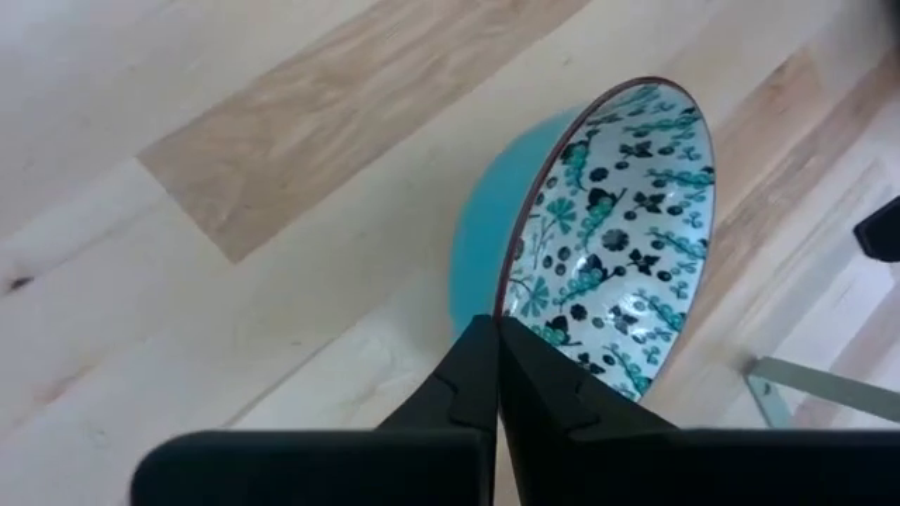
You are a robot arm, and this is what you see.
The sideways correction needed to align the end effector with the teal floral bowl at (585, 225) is 0.042 m right.
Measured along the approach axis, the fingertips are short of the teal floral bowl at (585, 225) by 0.074 m.
